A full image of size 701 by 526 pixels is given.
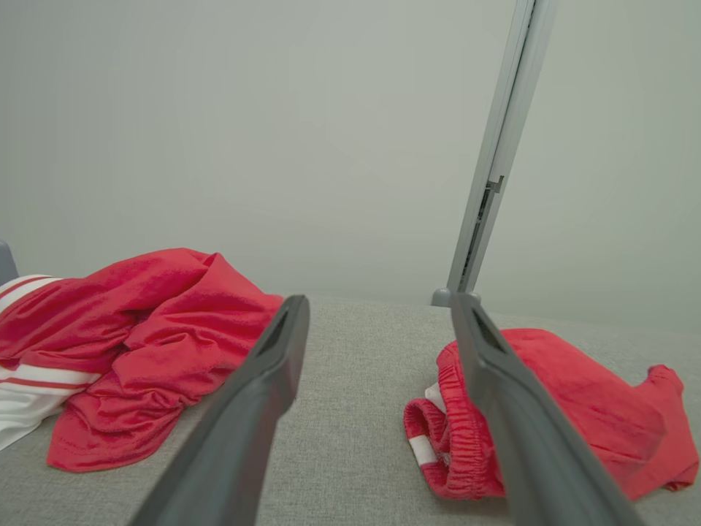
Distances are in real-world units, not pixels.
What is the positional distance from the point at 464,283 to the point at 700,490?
0.58m

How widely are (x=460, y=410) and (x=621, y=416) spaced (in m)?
0.09

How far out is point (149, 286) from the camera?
27.7cm

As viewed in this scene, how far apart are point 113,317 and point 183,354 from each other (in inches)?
2.30

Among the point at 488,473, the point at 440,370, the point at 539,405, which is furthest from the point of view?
the point at 440,370

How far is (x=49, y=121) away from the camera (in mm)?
678

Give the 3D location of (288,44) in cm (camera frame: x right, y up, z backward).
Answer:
(-10.2, 36.4, -61.6)

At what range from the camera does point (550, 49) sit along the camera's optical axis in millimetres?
597

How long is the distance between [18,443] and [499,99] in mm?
753

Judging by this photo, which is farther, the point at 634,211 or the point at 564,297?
the point at 564,297

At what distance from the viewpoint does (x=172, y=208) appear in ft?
2.42

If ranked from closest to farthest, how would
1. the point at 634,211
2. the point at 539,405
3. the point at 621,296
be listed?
the point at 539,405, the point at 634,211, the point at 621,296

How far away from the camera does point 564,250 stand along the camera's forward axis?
0.74 metres

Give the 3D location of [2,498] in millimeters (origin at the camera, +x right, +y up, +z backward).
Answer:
(-193, -130, -198)

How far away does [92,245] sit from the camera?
30.44 inches

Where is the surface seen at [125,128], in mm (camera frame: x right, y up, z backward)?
(-400, 240, -680)

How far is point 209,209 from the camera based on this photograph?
2.410 ft

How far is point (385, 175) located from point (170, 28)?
42.6 centimetres

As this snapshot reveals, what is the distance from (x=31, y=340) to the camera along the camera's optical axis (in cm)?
26.4

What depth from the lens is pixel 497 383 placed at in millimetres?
70

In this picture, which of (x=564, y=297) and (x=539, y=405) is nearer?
(x=539, y=405)

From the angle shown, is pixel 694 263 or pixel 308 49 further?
pixel 694 263

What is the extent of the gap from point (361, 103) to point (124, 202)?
0.49 meters
